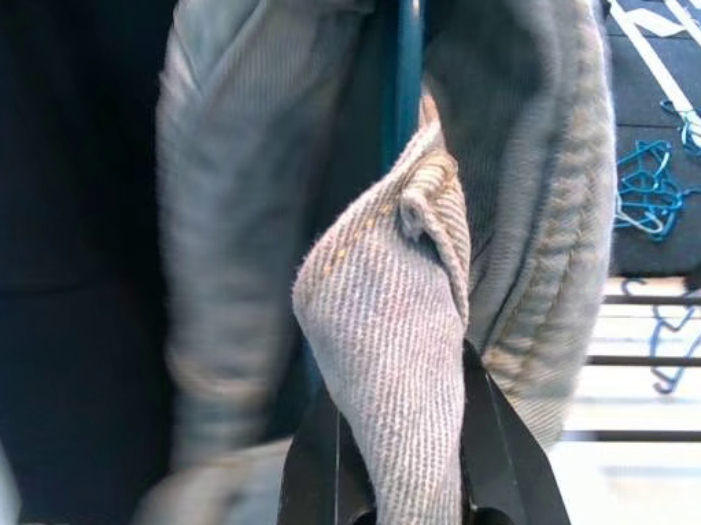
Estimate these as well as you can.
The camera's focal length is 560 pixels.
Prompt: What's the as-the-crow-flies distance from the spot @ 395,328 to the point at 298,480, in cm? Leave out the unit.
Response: 2.2

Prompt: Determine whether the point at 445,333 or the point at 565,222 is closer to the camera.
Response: point at 445,333

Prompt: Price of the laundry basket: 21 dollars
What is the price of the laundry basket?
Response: The laundry basket costs 21 dollars.

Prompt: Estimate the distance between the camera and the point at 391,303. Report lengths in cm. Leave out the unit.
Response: 6.3

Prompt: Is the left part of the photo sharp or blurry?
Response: The left part of the photo looks blurry.

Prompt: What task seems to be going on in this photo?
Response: Handling clothes, perhaps with hangers

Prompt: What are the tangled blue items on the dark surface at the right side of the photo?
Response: They appear to be clothes hangers.

